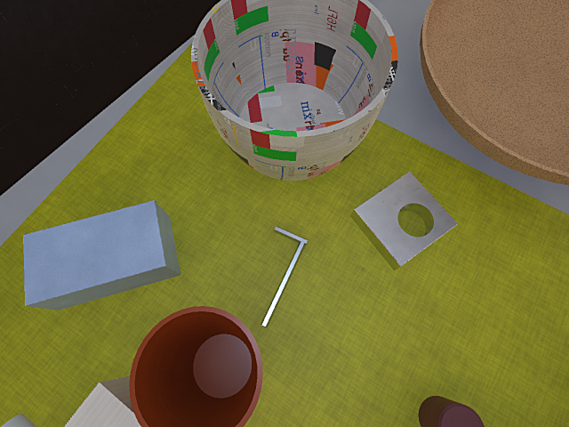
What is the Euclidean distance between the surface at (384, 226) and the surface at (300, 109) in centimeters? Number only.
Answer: 15
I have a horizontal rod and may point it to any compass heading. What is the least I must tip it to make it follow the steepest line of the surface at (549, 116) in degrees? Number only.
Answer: 0
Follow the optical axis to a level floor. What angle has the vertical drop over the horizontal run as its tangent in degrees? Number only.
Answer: 70
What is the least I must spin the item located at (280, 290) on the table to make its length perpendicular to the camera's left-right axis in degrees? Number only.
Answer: 26
